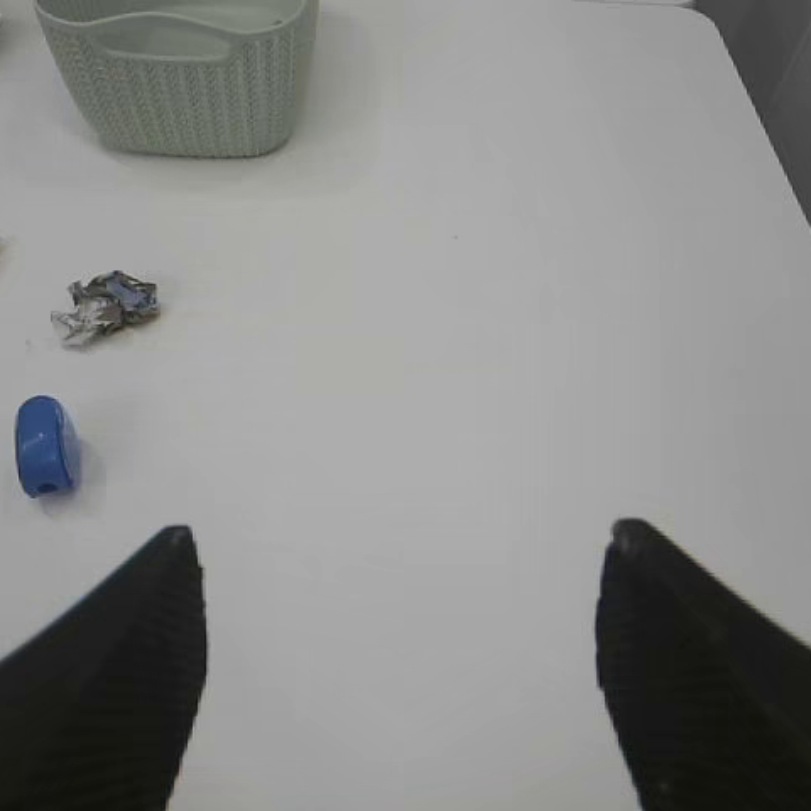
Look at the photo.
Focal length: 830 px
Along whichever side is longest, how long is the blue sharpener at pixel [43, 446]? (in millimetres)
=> 43 millimeters
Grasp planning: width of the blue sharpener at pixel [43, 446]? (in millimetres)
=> 28 millimeters
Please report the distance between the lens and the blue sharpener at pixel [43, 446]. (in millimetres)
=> 348 millimeters
